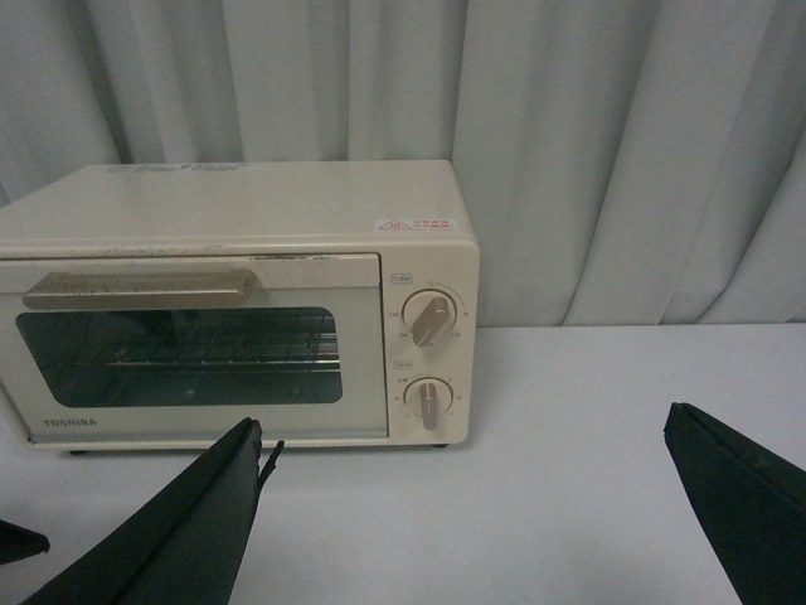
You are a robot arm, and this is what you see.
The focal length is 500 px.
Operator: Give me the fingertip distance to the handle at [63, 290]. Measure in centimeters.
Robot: I'd put it at 28.7 centimeters.
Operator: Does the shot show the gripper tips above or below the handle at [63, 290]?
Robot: In the shot, the gripper tips are below the handle at [63, 290].
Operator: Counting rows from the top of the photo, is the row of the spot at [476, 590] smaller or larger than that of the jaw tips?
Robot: The row number is larger for the spot at [476, 590].
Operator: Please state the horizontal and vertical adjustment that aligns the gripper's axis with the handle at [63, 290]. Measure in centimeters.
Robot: You'd move 21.0 centimeters to the left and 6.8 centimeters down.
